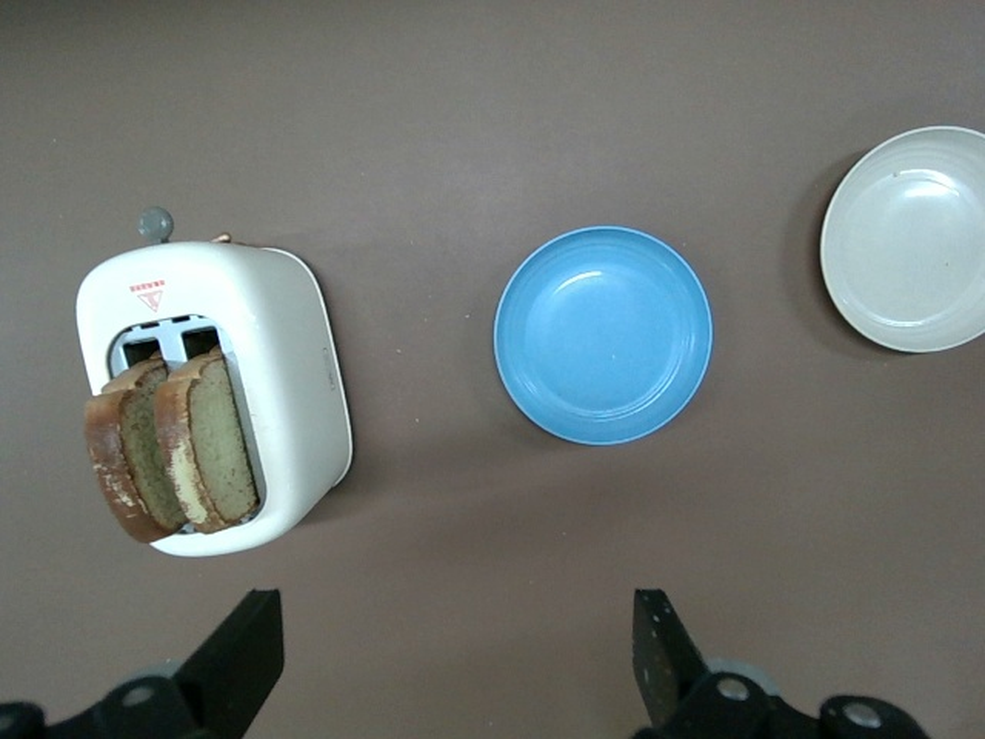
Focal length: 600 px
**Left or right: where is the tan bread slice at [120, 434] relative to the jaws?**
left

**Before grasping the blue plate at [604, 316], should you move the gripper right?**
Yes.

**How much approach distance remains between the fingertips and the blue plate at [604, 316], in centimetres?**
40.2

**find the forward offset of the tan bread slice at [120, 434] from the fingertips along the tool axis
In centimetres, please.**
18.2

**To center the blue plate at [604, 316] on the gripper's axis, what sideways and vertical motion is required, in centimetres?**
right 10.9, up 8.3

